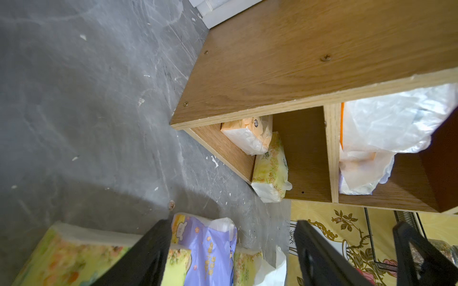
Distance from the fingertips to the pale orange pack @ (x=250, y=134): 15.9 centimeters.
With respect to the gripper tips, the lateral displacement of the floral yellow pack @ (x=271, y=168) is 8.2 centimeters right.
Moving straight along its axis, the tool tip reaches the level of the floral yellow pack @ (x=271, y=168) after 19.4 centimeters.
